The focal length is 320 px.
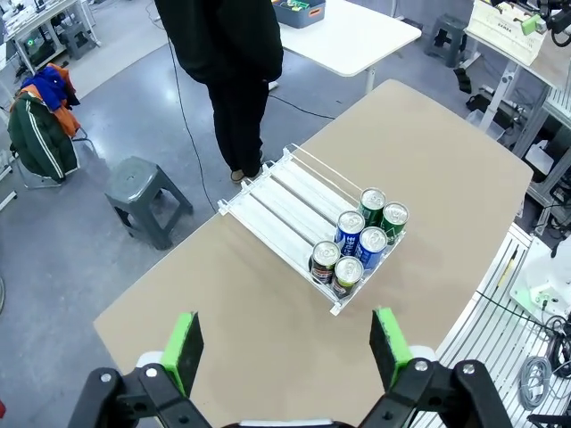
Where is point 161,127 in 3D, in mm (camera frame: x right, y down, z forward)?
(-967, -678, 2272)

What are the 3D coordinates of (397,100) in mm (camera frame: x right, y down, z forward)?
(362, -380, 964)

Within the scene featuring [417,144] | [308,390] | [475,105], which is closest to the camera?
[308,390]

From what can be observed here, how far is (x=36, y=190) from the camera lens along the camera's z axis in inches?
79.81

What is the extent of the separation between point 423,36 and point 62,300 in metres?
3.907

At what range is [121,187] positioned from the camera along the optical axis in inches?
56.89

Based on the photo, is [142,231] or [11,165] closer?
[142,231]

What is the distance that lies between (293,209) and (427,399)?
27.02 inches

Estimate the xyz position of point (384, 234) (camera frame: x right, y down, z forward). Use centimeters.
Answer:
(18.1, 3.4, 57.3)

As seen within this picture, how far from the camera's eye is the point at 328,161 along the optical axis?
0.845 metres

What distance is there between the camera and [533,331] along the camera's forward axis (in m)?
0.689

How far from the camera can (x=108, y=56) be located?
303.0 cm

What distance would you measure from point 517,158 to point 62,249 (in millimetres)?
2436

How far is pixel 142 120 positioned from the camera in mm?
2330

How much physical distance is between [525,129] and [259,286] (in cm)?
197.3

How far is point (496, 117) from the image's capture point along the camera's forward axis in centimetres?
209.4

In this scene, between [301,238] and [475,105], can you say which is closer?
[301,238]

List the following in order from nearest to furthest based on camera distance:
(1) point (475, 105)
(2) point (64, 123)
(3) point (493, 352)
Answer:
(3) point (493, 352) → (2) point (64, 123) → (1) point (475, 105)

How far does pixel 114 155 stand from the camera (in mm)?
2150

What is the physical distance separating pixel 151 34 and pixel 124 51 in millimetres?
401

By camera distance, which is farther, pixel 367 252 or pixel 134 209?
pixel 134 209

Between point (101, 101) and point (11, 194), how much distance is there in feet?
3.976

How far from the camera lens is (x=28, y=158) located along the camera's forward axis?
161.8 centimetres
